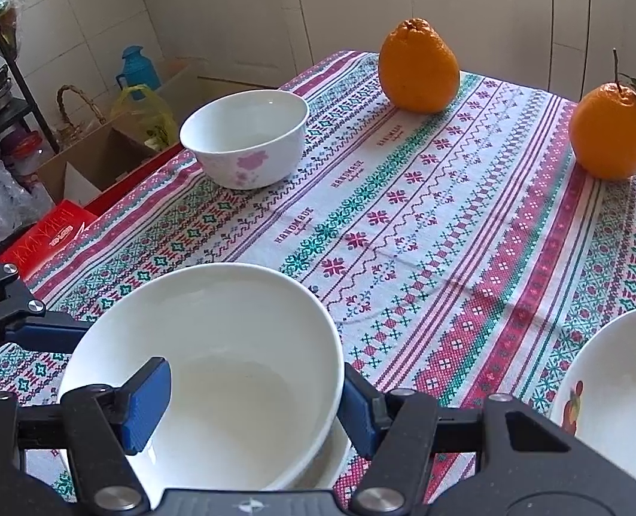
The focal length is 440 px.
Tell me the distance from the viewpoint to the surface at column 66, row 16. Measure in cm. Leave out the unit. 134.8
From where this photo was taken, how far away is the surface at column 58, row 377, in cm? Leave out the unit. 26.2
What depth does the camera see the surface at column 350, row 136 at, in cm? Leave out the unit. 41.2
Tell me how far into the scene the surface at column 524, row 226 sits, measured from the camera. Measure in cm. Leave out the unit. 30.4
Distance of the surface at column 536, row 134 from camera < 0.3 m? No
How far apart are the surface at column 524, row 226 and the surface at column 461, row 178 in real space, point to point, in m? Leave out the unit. 0.071
